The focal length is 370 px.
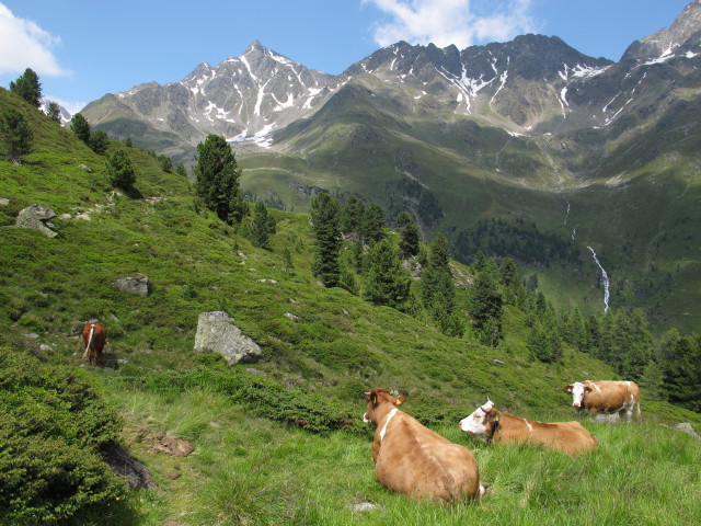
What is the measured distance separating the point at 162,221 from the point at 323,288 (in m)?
17.7

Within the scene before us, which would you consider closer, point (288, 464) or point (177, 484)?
point (177, 484)

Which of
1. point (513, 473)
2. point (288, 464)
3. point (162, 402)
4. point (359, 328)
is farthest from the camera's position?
point (359, 328)

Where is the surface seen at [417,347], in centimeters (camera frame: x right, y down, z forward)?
(577, 727, 3164)

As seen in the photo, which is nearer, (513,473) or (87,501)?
(87,501)

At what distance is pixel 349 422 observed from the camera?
10992 millimetres

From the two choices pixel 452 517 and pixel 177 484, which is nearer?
pixel 452 517

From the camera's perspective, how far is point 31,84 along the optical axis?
5875cm

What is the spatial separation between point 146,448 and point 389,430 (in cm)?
479

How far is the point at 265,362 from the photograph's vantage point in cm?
1806

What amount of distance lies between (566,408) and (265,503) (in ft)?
108

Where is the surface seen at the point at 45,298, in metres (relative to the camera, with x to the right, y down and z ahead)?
(-13.82, 1.61, 16.75)

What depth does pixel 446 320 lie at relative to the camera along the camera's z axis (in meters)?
57.5

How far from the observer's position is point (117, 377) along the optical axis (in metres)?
11.7

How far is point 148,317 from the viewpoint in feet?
60.7

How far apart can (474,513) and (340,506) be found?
208 centimetres

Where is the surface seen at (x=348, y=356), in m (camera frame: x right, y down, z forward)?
(-0.10, 5.68, 22.41)

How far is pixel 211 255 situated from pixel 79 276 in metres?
13.3

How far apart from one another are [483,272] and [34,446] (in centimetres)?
7893

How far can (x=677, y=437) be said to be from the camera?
8.54 m

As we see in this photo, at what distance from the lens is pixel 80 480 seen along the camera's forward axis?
14.5 ft

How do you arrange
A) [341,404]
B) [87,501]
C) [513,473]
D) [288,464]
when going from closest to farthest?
1. [87,501]
2. [513,473]
3. [288,464]
4. [341,404]

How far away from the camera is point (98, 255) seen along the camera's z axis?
22.8m
